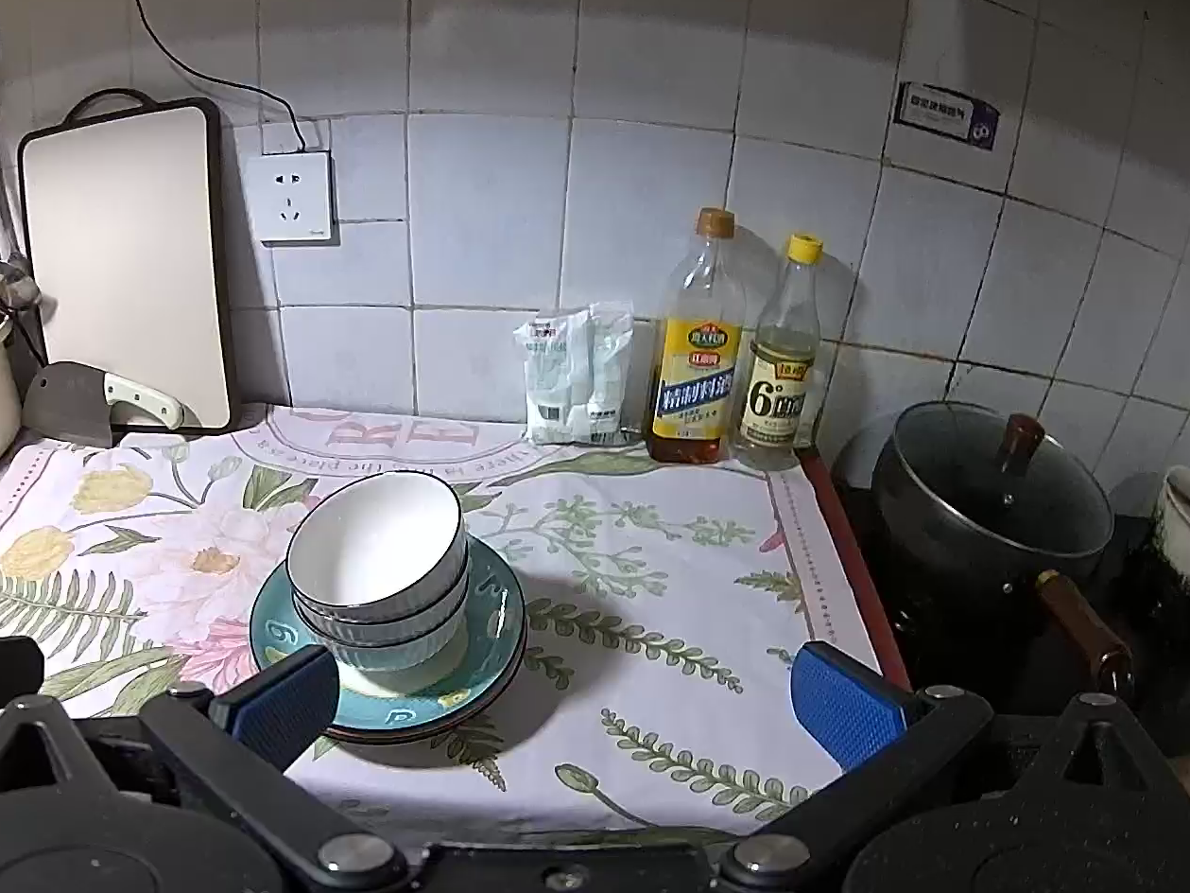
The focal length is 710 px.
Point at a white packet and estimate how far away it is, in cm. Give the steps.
Pixel: (576, 354)
Edge pixels: (573, 311), (573, 442)
Size in the image = 442 - 311 = 131 px
True size ≈ 13.4 cm
Depth = focal length · true size / size in the image = 710 · 13.4 / 131 = 72.6 cm
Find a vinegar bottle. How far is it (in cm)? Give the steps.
Pixel: (707, 306)
Edge pixels: (662, 330), (739, 342)
Size in the image = √((739 - 662)² + (342 - 330)²) = 78 px
True size ≈ 7.6 cm
Depth = focal length · true size / size in the image = 710 · 7.6 / 78 = 69.2 cm
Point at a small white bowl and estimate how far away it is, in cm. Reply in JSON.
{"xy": [382, 551], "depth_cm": 46.8}
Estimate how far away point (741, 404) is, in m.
0.728
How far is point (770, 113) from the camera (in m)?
0.569
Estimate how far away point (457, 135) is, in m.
0.596
